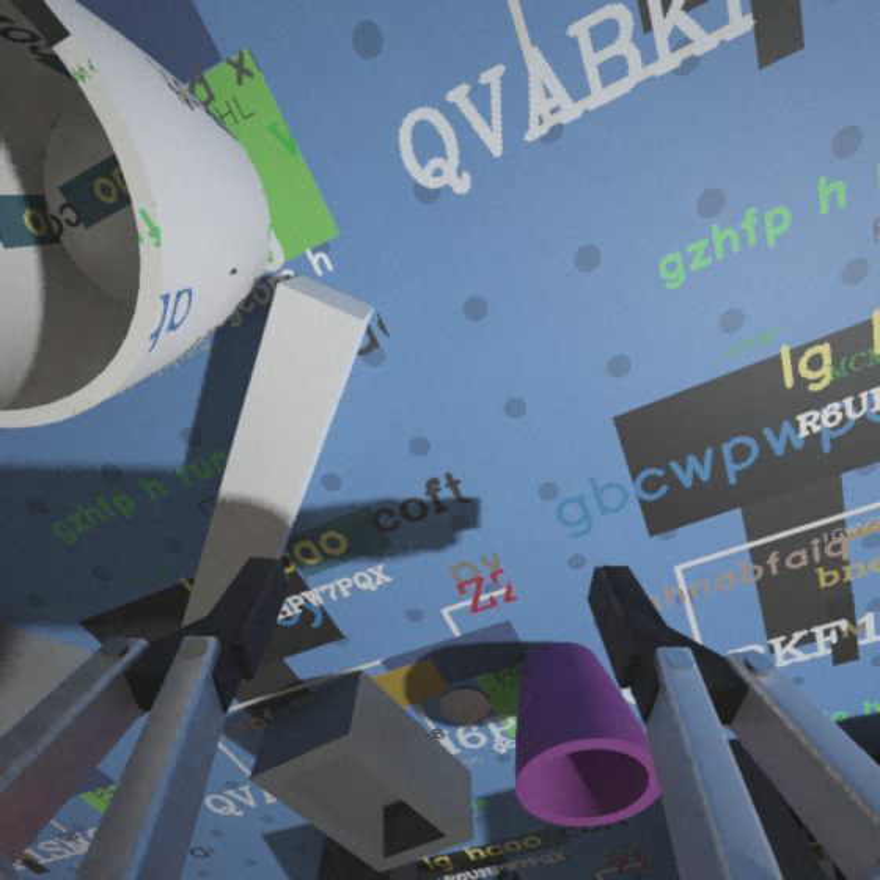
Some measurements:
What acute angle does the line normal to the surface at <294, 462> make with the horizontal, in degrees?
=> 90 deg
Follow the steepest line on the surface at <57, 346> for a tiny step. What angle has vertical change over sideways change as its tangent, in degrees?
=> 85 deg
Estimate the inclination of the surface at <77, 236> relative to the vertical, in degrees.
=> 90 deg
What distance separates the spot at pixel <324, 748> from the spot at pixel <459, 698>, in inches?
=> 2.2 inches
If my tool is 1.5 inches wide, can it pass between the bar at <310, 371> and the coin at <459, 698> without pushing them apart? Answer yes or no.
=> yes
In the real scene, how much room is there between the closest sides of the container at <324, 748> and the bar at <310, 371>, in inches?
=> 1.6 inches
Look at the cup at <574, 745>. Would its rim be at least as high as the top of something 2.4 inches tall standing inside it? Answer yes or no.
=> no
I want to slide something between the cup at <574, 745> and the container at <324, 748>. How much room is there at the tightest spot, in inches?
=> 1.7 inches
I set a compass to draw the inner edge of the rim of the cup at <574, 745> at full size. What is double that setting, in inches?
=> 1.5 inches
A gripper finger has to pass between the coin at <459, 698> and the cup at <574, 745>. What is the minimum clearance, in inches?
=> 0.6 inches
